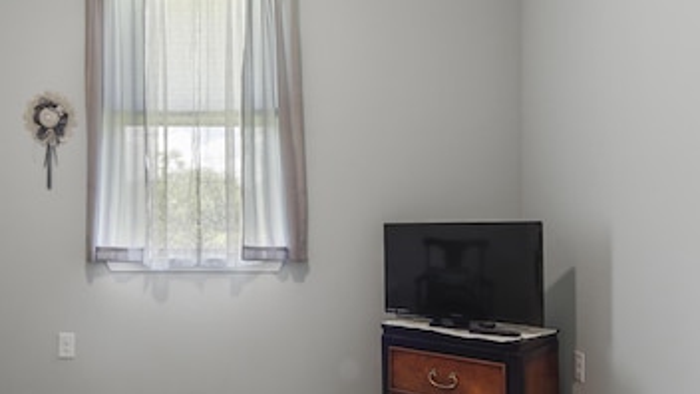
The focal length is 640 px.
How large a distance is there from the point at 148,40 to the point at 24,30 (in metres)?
0.62

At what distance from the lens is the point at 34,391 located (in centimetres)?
307

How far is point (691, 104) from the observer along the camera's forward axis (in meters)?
2.19

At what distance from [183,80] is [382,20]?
3.50 ft

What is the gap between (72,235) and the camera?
313cm

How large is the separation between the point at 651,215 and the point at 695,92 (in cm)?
45

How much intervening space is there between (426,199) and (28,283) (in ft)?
6.81

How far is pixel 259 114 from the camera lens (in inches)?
127

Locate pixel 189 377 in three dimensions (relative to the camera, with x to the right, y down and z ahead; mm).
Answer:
(-826, 925, 3175)

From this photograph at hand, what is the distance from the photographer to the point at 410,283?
2979 millimetres

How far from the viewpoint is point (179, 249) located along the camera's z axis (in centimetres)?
315

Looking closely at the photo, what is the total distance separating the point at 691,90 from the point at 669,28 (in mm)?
253

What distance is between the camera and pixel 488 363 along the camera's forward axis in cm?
261

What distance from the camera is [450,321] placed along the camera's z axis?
2.93m

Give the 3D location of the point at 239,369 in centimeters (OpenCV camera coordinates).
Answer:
(-57, 89, 321)

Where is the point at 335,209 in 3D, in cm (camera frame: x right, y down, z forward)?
(-8, 7, 330)

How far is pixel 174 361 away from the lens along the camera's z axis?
125 inches

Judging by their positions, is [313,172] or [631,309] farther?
[313,172]

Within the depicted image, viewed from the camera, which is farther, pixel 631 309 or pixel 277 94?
pixel 277 94

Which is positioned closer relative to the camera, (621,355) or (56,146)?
(621,355)

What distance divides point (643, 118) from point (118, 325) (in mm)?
2538
